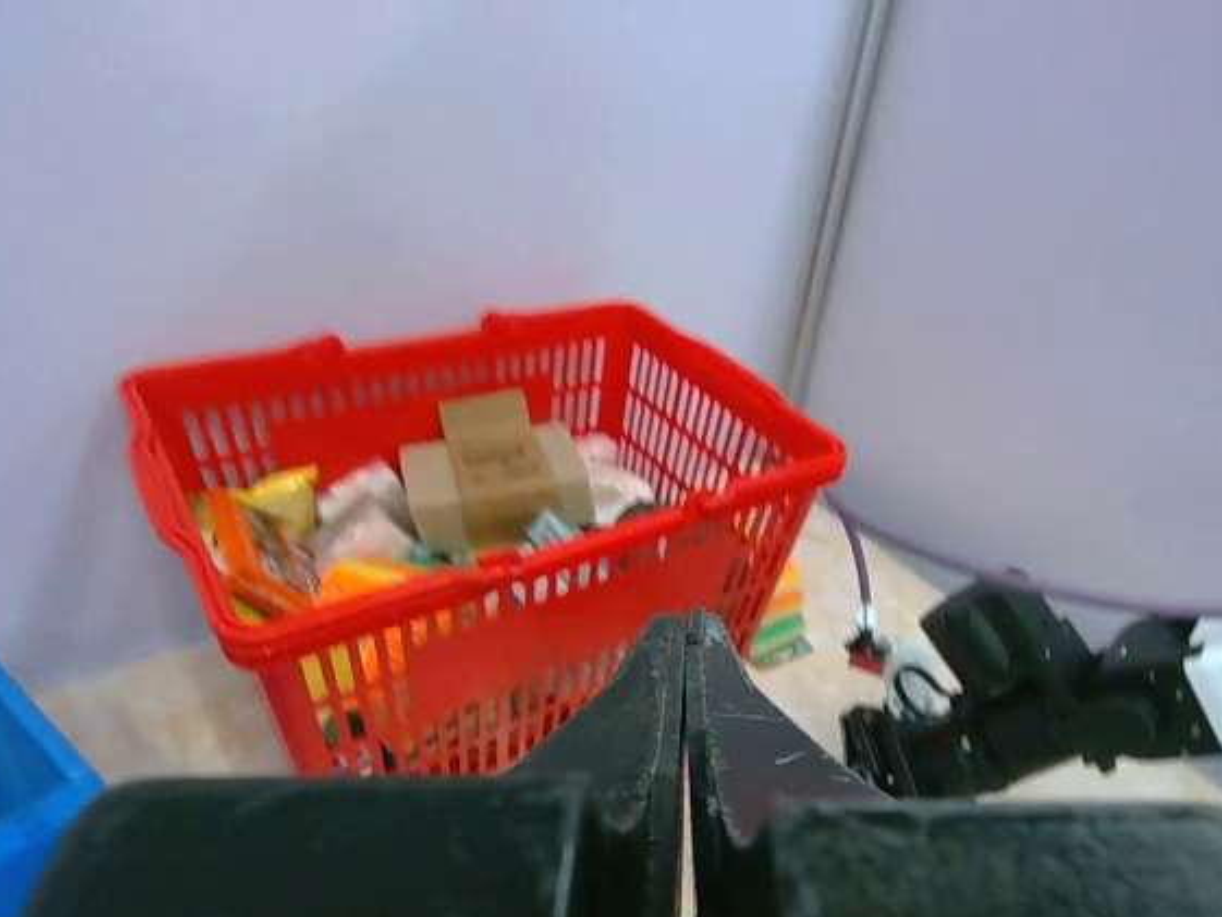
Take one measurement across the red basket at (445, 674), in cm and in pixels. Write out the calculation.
Physical size ≈ 41.6 cm
Edges: (198, 584), (814, 494)
Size in pixels = √((814 - 198)² + (584 - 494)²) = 623 px
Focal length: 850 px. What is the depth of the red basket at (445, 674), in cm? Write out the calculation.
Depth = focal length · physical size / size in pixels = 850 · 41.6 / 623 = 56.8 cm
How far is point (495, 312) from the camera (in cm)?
75.5
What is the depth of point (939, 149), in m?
0.851
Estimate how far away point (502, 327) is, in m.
0.755
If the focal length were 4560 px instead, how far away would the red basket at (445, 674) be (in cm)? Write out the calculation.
Depth = focal length · physical size / size in pixels = 4560 · 41.6 / 623 = 304.5 cm
